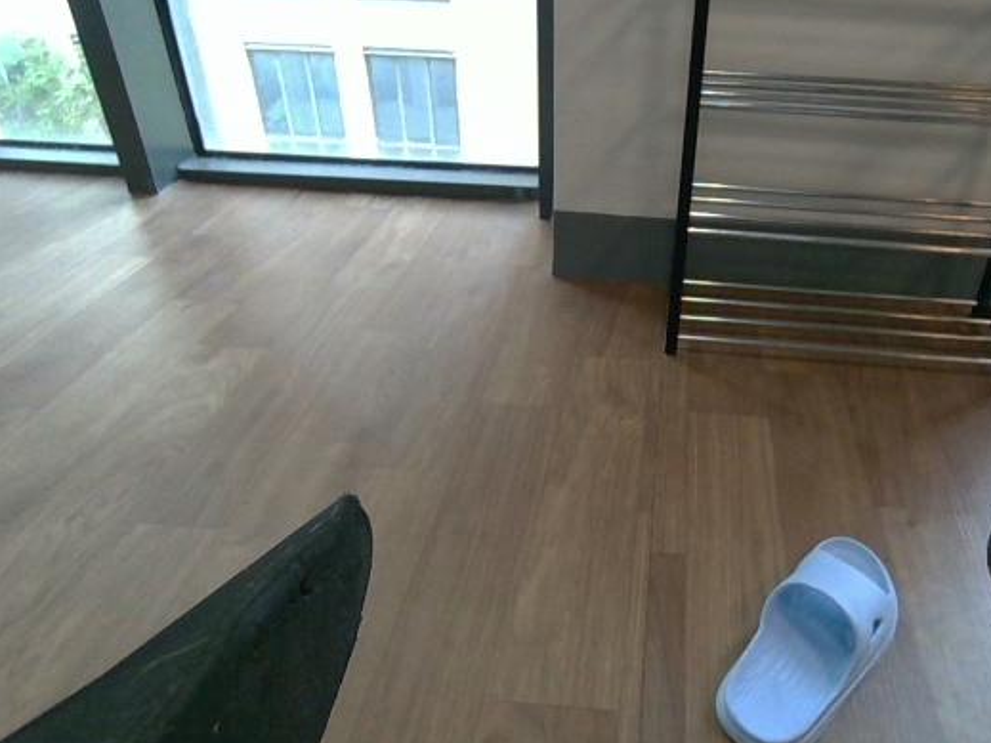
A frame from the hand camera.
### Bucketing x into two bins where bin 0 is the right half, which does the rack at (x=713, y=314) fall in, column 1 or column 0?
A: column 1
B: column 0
B

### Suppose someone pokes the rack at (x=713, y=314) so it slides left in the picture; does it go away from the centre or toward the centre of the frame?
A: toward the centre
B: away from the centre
A

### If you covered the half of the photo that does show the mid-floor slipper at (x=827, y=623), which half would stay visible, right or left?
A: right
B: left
B

